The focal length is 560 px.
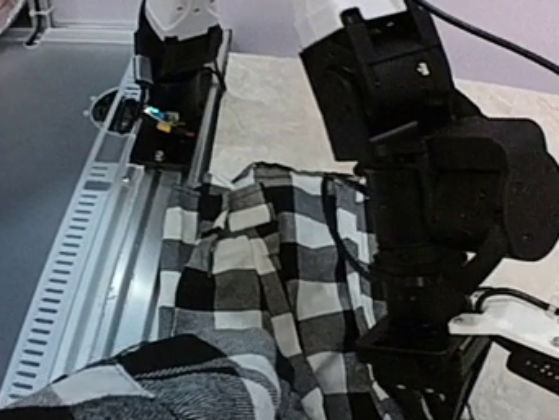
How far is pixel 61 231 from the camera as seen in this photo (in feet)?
1.742

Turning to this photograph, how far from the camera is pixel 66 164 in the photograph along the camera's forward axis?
59.6 centimetres

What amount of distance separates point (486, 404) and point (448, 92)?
0.939ft

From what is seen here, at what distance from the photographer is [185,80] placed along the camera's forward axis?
0.601m

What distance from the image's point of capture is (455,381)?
1.064 feet

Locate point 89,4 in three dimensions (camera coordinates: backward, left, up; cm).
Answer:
(-78.1, 28.7, 31.8)

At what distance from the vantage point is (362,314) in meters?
0.483

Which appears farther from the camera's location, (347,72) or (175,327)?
(175,327)

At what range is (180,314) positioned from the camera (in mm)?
456

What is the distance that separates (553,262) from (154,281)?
0.426m

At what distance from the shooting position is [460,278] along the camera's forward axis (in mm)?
317

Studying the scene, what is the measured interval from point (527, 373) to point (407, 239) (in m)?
0.111

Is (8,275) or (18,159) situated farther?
(18,159)

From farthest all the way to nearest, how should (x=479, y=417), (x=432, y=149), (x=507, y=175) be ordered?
(x=479, y=417)
(x=432, y=149)
(x=507, y=175)

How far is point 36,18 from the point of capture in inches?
30.35

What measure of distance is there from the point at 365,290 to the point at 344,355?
71 mm

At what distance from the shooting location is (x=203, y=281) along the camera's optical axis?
470mm

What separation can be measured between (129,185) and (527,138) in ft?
1.413

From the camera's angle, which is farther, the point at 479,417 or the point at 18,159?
the point at 18,159

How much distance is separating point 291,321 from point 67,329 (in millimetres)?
196

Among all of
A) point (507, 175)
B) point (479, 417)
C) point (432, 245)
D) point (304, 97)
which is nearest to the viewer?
point (507, 175)

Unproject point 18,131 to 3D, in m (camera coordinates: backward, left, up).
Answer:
(-0.624, 0.316, 0.096)

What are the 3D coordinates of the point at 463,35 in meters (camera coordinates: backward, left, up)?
(-0.780, -0.279, 0.258)
